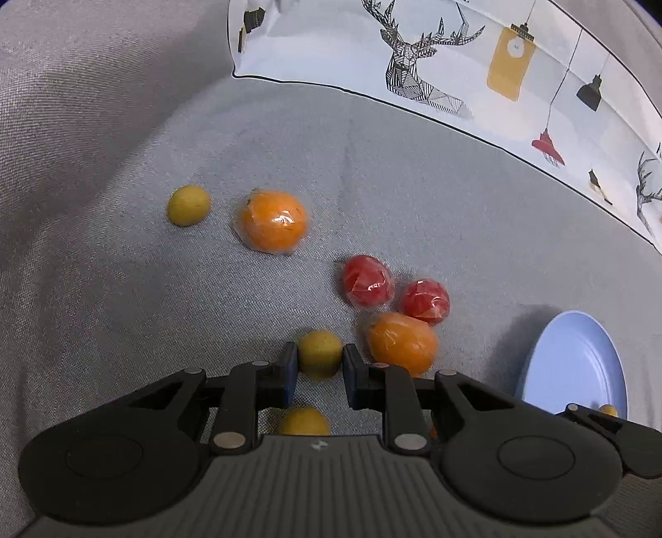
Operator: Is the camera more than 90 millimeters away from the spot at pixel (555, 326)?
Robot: yes
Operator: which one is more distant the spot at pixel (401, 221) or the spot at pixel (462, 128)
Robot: the spot at pixel (462, 128)
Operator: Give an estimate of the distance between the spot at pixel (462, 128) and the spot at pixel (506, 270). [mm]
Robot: 190 millimeters
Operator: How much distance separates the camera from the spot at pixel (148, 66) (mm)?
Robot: 134 millimeters
